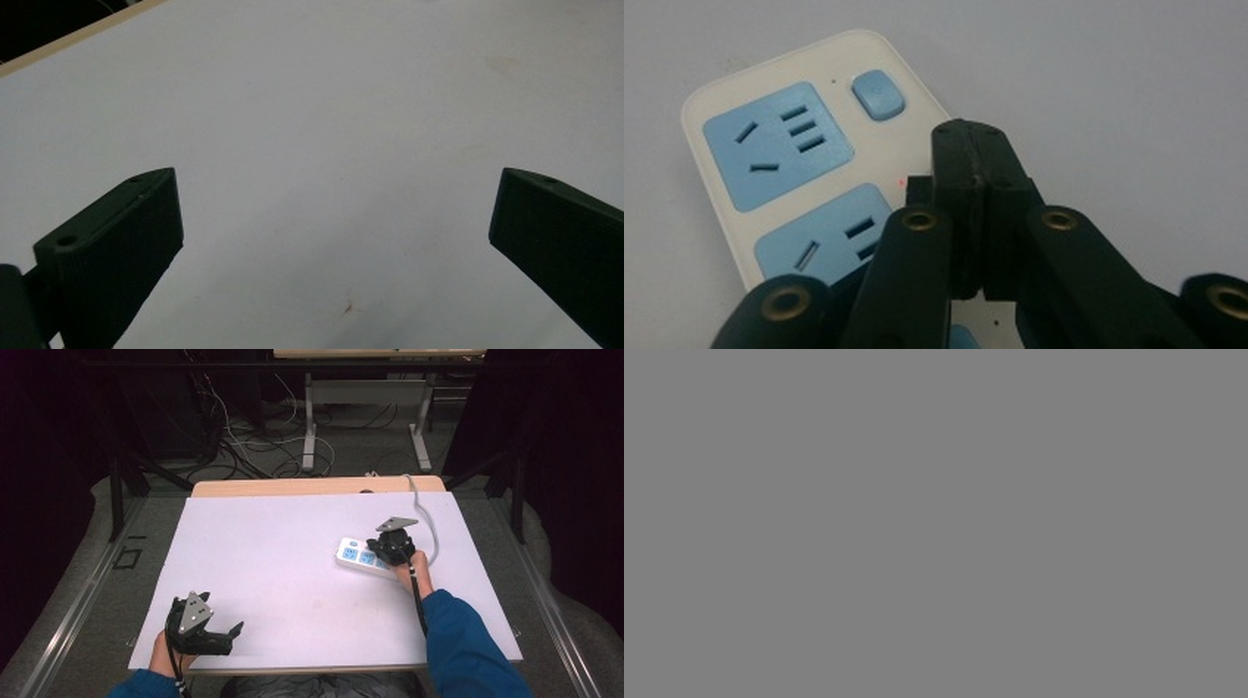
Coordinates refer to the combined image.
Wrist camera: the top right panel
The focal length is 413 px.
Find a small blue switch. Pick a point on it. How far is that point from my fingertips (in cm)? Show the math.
Where the fingertips would meet: pixel (959, 157), depth ≈ 11.2 cm
Small blue switch: pixel (876, 93), depth ≈ 12.8 cm
Ahead = object depth - fingertip depth = 12.8 - 11.2 = 1.6 cm
Right of the fingertips ≈ -2.5 cm
Down from the fingertips ≈ -1.9 cm
Straight-line distance = √(ahead² + right² + down²) = √(1.6² + (-2.5)² + (-1.9)²) = 3.5 cm
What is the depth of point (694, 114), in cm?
12.2
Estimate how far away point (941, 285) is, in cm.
5.8
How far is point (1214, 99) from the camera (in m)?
0.18
